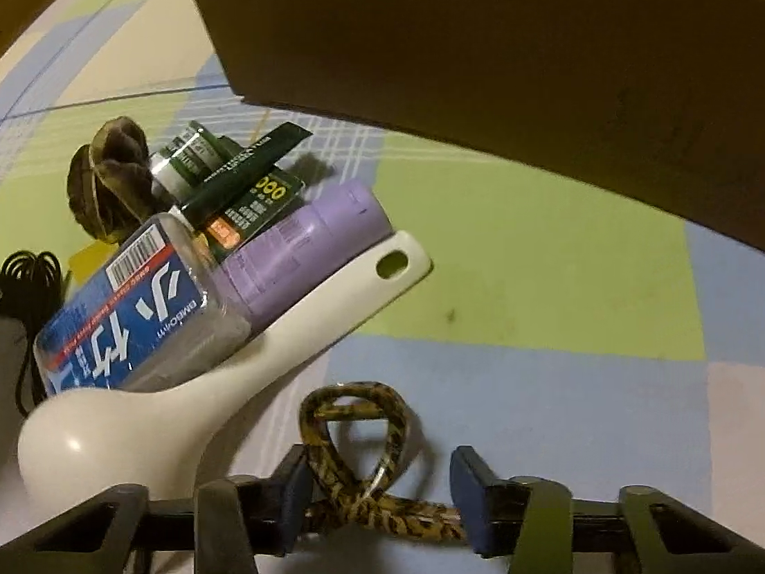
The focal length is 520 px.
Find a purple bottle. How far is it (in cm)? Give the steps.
Location: (305, 248)
Opposite edges: (280, 220), (324, 280)
Span in the image = √((324 - 280)² + (280 - 220)²) = 74 px
True span ≈ 2.8 cm
Depth = focal length · true span / span in the image = 520 · 2.8 / 74 = 19.7 cm
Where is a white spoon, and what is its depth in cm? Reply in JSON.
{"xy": [215, 402], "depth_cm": 16.8}
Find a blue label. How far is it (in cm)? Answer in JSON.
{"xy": [140, 317], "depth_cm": 16.1}
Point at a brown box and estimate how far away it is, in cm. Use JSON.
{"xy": [556, 55], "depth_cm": 15.7}
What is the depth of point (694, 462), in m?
0.145
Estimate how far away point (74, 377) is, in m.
0.163
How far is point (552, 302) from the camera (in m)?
0.180
